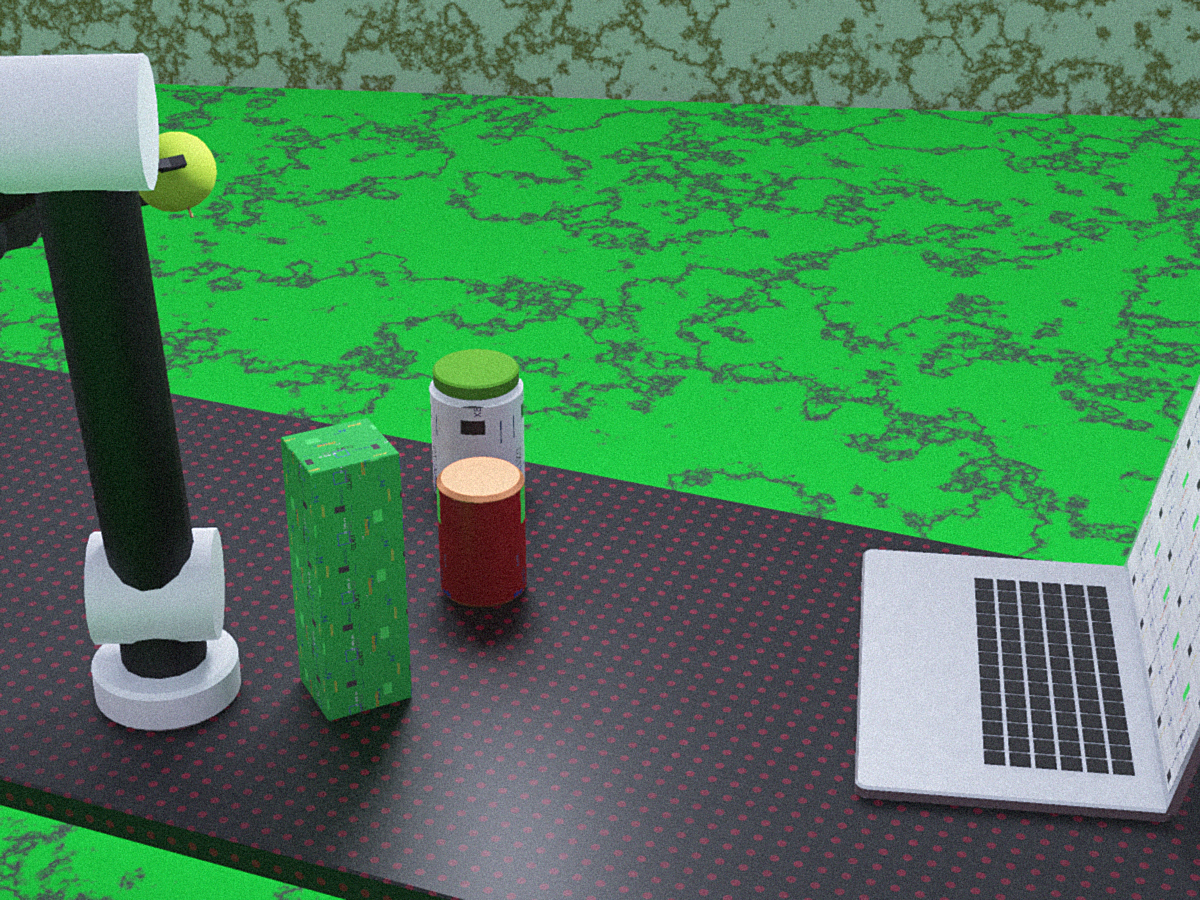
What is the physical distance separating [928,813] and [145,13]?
3.934 meters

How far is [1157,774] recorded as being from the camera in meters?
1.555

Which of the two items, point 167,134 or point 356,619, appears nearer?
point 356,619

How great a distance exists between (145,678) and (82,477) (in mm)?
405

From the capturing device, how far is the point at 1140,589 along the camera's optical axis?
1.738 meters

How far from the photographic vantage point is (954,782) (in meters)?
1.547

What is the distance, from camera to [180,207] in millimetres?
1768

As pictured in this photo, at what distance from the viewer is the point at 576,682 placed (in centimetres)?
167.9

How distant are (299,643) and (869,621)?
470 mm

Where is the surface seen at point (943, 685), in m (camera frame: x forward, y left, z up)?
(1.655, -0.272, -0.187)

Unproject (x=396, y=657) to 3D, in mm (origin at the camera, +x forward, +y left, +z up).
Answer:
(1636, 160, -163)

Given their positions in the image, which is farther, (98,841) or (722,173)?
(722,173)

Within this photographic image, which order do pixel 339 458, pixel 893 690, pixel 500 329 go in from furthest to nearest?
pixel 500 329 → pixel 893 690 → pixel 339 458

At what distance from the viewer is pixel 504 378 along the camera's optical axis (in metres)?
1.868

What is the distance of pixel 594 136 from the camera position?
4.760m

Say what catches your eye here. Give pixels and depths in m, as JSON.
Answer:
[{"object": "laptop", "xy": [1040, 670], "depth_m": 1.672}, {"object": "box", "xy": [348, 566], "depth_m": 1.577}]

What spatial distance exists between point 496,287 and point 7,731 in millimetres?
2478

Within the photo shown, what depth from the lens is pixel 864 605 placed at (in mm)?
1757
